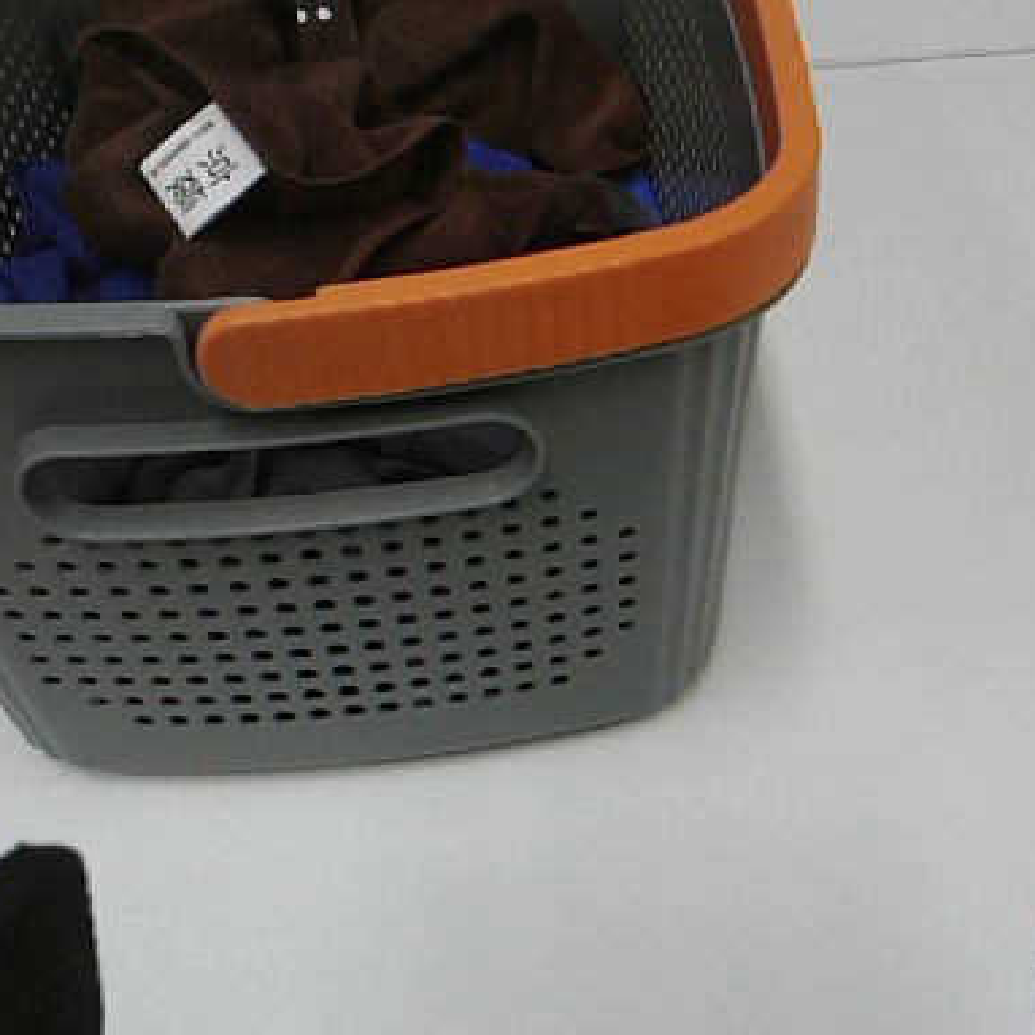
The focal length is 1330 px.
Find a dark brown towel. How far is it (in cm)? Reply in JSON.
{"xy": [374, 133], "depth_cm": 43.7}
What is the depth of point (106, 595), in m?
0.348
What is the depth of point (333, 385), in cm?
28.2
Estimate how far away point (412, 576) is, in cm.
34.8
